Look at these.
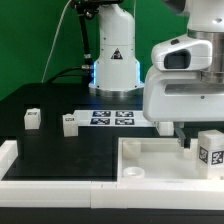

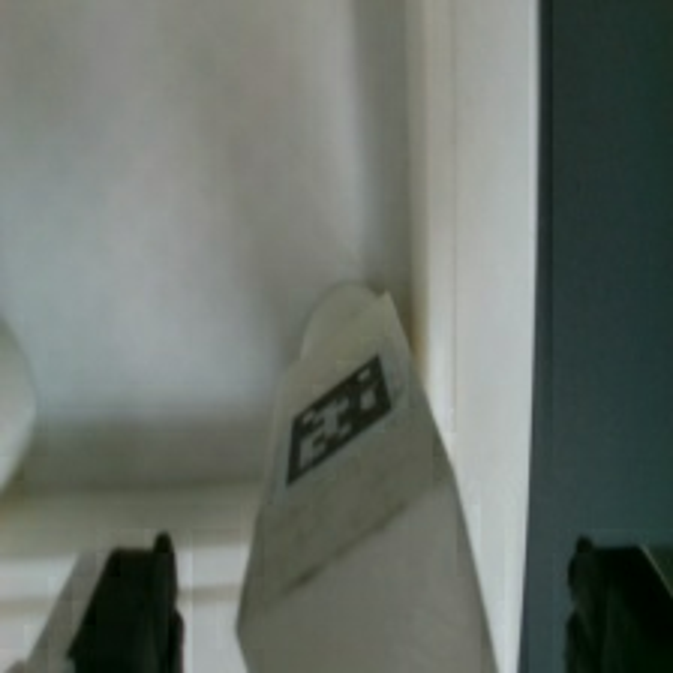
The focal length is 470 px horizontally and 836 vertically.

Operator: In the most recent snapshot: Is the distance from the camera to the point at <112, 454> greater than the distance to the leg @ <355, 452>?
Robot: yep
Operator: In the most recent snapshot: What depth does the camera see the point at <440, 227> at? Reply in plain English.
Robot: In camera coordinates, the point at <440, 227> has a depth of 12 centimeters.
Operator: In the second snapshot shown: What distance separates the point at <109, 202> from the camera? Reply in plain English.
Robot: The point at <109, 202> lies at roughly 14 centimeters from the camera.
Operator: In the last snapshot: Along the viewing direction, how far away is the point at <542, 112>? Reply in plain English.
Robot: The estimated depth of the point at <542, 112> from the camera is 14 centimeters.
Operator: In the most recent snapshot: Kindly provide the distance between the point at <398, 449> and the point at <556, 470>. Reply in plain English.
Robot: The 3D distance between the point at <398, 449> and the point at <556, 470> comes to 11 centimeters.
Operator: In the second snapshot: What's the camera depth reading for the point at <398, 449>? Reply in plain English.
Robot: The point at <398, 449> sits 7 centimeters from the camera.
